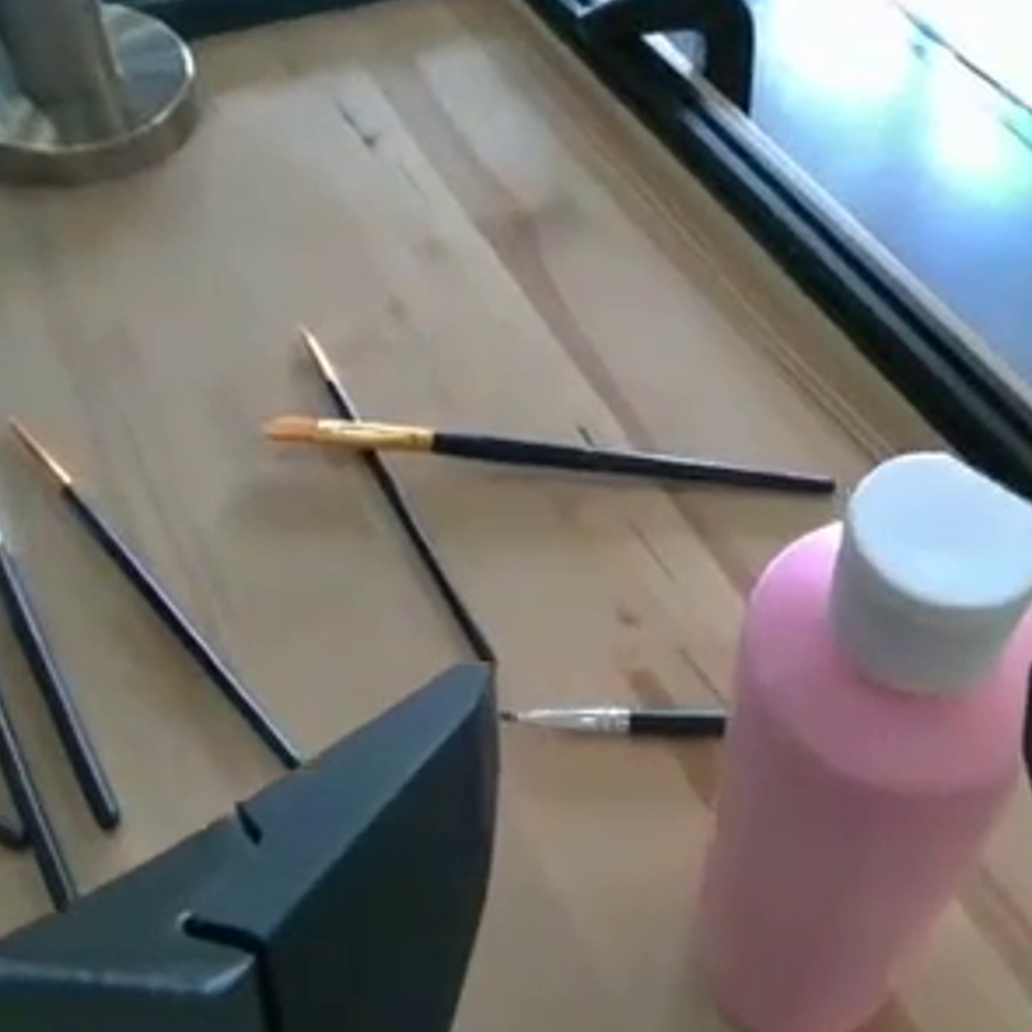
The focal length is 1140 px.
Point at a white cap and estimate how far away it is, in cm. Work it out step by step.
Position in the image: (946, 540)
Endpoints: (868, 672), (983, 476)
Size in the image = sqrt((983 - 868)^2 + (672 - 476)^2) = 227 px
Physical size: about 3.1 cm
Distance = focal length * physical size / size in the image = 1140 * 3.1 / 227 = 15.6 cm
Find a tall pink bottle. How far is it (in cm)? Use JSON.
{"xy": [900, 634], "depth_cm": 14.9}
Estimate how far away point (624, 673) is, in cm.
32.2
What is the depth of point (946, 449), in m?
0.385
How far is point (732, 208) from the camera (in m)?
0.461
